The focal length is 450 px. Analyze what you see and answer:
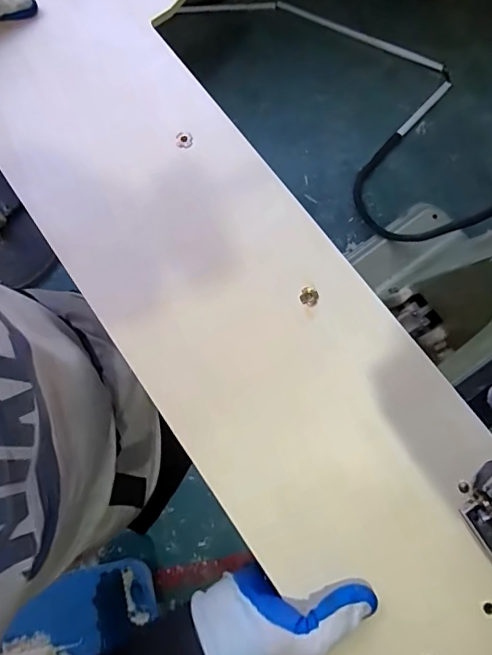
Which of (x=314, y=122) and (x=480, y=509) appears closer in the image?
(x=480, y=509)

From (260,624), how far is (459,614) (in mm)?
163

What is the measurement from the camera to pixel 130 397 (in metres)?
0.569

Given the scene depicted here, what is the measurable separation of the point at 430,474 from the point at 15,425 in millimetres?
334

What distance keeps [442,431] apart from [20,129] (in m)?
0.499

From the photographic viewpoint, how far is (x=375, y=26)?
5.083ft

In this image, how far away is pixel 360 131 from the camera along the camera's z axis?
1432 mm

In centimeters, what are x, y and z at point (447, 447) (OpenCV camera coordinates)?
(16.7, 8.9, 42.0)

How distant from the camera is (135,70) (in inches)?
16.20

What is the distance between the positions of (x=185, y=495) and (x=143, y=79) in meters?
1.216

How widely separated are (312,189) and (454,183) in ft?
1.557

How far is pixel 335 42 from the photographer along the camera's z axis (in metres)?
1.404

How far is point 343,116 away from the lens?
4.690 ft

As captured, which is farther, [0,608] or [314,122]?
[314,122]

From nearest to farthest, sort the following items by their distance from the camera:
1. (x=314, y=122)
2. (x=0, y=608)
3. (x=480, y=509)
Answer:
(x=0, y=608)
(x=480, y=509)
(x=314, y=122)

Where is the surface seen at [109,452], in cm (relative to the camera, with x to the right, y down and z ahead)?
(-14.2, 11.6, 49.8)

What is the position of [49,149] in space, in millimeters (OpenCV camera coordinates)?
(-206, -191, 432)

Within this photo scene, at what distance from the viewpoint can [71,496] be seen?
1.368 feet

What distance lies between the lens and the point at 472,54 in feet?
4.945

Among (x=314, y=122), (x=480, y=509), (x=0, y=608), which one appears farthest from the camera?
(x=314, y=122)

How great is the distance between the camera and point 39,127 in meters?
0.432

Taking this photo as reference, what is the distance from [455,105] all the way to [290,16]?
2.119ft
